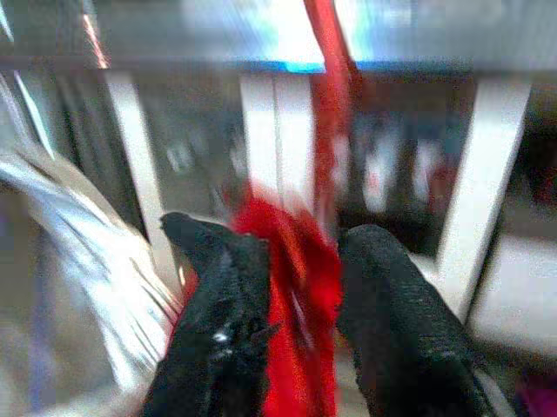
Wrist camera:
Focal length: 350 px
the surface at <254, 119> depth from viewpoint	0.641 m.
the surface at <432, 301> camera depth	0.064 m.
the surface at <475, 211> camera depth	0.558 m.
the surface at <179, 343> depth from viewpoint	0.061 m.
